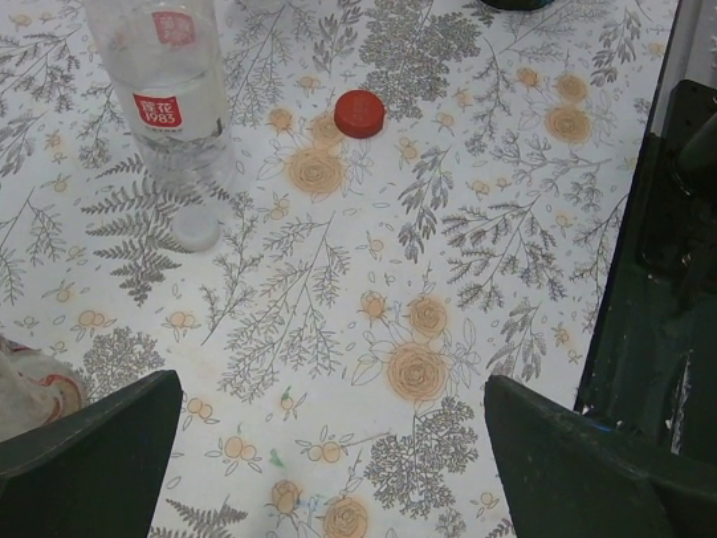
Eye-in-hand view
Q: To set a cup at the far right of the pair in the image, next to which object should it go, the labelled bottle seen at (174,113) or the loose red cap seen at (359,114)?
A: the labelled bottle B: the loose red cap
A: B
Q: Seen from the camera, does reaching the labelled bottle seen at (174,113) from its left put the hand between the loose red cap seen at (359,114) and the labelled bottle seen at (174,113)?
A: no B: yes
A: A
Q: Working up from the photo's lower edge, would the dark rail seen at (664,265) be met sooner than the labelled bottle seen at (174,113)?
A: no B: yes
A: B
